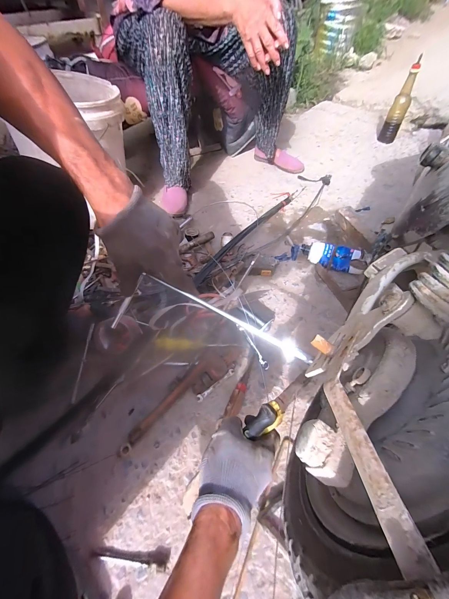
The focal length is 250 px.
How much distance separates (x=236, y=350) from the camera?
602 mm

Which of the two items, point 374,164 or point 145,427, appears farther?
point 374,164

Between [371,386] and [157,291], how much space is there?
577 mm

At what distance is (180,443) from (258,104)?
1.18 metres

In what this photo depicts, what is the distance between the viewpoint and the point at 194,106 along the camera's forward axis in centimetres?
118.0

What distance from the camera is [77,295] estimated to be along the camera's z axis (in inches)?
28.05

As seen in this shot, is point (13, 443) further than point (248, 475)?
Yes

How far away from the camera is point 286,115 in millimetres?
1565

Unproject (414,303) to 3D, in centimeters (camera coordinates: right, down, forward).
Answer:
(14.7, 0.3, 19.6)

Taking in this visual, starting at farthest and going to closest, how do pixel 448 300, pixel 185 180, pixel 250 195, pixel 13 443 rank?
pixel 250 195 → pixel 185 180 → pixel 13 443 → pixel 448 300

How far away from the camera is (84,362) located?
0.59 m

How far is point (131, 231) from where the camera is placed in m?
0.31

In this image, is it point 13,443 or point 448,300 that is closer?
point 448,300

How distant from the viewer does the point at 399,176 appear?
3.612 feet

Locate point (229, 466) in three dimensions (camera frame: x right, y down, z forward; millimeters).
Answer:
(5, 184, 279)

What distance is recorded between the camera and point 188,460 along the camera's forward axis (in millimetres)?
483

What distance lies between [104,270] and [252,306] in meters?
0.46

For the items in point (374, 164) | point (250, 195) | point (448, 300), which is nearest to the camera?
point (448, 300)

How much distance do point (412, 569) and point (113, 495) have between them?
506mm

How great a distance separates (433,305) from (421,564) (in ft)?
0.47

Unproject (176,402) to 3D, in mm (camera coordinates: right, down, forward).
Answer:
(-103, 220, 541)

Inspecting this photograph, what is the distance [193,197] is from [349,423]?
102.2 centimetres
